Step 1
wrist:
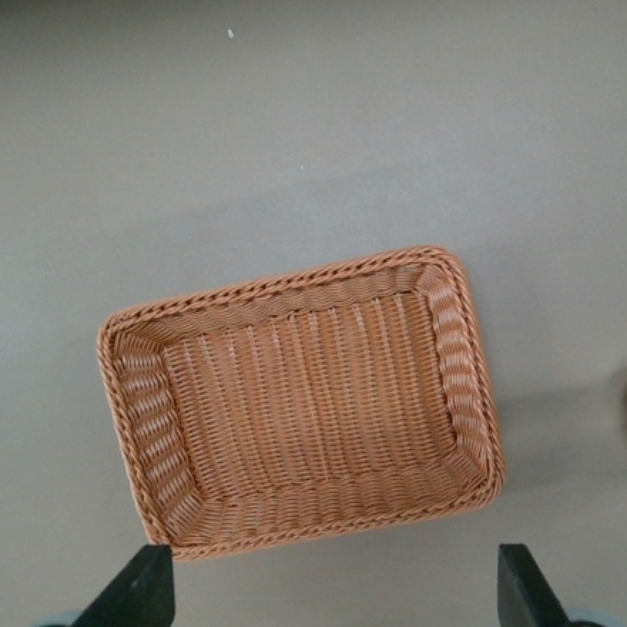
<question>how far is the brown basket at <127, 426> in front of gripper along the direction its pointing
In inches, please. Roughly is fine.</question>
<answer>Roughly 13 inches.</answer>
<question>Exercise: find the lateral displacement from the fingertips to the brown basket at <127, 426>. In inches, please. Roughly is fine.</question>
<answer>Left 8 inches.</answer>
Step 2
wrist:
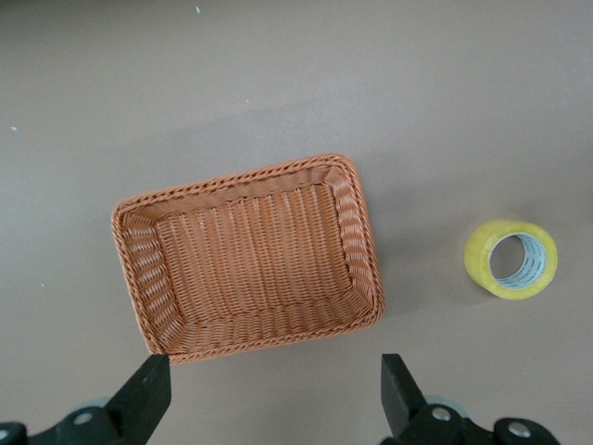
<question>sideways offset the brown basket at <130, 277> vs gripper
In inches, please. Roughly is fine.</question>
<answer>Left 9 inches.</answer>
